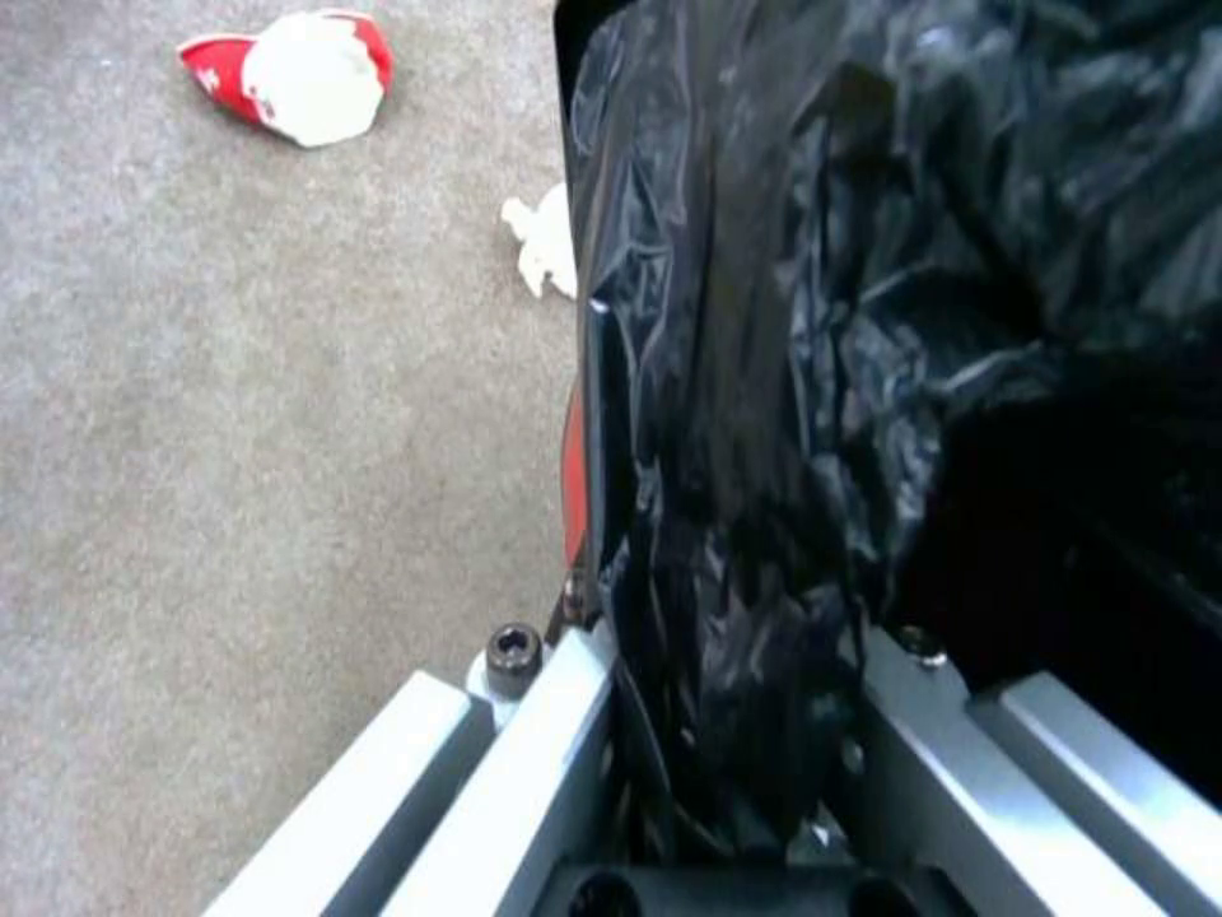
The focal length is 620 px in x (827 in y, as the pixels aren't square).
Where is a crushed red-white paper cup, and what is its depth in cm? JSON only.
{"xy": [307, 78], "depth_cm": 51.0}
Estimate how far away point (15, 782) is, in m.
0.31
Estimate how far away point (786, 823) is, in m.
0.08
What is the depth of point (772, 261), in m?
0.06
